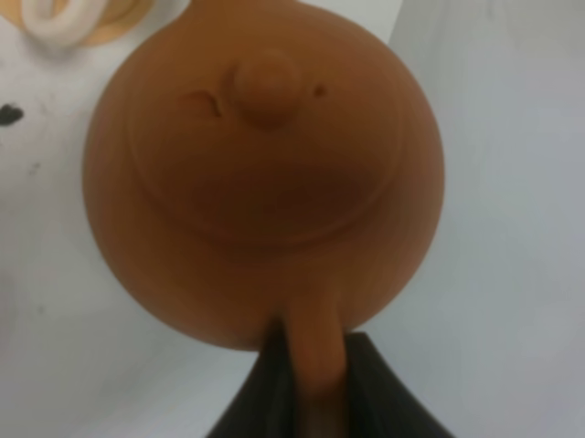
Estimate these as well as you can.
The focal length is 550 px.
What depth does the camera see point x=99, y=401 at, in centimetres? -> 23.5cm
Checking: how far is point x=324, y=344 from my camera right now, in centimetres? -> 9.9cm
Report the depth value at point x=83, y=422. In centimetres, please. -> 23.1cm
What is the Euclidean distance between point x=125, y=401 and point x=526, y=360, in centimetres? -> 21.2cm
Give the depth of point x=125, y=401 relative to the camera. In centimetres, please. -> 24.8cm
